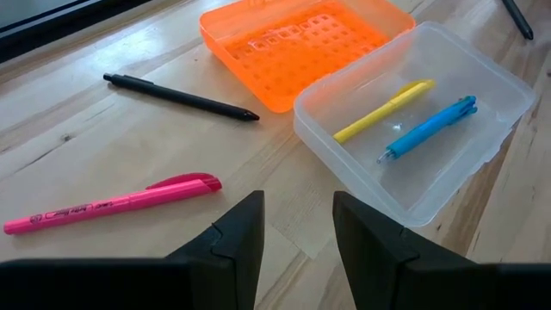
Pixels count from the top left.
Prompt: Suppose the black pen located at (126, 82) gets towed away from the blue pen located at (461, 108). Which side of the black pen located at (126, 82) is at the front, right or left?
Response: Left

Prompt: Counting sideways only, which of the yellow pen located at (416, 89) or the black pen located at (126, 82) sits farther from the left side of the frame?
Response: The yellow pen

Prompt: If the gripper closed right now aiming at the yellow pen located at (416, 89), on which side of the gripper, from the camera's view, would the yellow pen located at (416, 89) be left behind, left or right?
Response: Right

